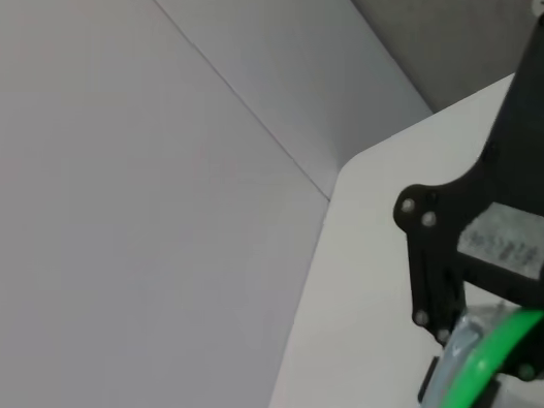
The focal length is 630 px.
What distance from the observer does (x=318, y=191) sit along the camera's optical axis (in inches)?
27.08

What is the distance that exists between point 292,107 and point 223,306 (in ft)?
0.924

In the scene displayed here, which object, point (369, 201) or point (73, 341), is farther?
point (369, 201)

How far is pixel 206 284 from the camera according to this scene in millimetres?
512

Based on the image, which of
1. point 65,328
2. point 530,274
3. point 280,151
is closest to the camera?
point 530,274

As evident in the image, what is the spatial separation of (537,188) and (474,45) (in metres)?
0.826

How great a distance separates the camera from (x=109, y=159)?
48.4cm

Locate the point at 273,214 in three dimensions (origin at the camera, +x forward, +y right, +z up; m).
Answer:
(0.613, 0.001, -0.010)

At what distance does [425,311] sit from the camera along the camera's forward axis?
0.198m

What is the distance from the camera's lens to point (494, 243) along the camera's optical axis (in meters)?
0.188

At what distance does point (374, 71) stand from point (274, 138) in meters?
0.315

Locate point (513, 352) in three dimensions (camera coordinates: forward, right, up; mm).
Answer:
(182, 68, -42)

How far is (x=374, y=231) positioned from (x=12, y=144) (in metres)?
0.320

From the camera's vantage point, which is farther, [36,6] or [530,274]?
[36,6]

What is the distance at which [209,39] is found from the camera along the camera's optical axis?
2.099 feet

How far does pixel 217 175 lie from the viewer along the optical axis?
57.2 centimetres

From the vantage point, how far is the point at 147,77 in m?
0.549
